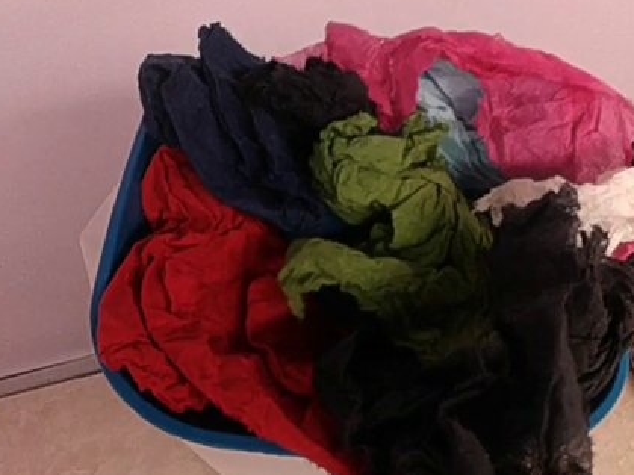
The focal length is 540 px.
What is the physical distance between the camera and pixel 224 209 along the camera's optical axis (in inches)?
4.54

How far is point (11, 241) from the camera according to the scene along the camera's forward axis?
1.342 ft

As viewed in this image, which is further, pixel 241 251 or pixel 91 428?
pixel 91 428

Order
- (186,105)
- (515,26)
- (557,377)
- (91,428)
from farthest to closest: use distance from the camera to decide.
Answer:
(91,428) → (515,26) → (186,105) → (557,377)

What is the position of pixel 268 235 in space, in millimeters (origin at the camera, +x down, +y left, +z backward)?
(-1, 10, -115)

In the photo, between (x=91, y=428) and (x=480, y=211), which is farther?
(x=91, y=428)

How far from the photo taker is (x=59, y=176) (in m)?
0.387

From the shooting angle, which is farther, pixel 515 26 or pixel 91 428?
pixel 91 428

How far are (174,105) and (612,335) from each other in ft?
0.357

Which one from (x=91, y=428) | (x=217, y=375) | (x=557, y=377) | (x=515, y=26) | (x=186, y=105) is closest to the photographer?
(x=557, y=377)

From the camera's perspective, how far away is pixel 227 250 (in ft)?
0.359

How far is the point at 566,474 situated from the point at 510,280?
36 millimetres

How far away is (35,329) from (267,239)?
1.541ft

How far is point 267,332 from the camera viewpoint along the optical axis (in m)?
0.101

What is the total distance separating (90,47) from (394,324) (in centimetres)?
32.2

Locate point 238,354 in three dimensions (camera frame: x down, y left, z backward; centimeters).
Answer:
(2.1, 1.5, -9.6)

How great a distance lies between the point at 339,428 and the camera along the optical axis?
0.088 meters

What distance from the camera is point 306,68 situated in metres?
0.130

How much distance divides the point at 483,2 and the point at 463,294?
0.369 metres

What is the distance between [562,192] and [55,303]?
48.7cm

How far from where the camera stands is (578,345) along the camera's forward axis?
8.4 cm

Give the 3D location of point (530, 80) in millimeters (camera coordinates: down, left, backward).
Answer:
(-41, -54, -126)

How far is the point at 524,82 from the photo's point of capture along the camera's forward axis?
0.416 feet
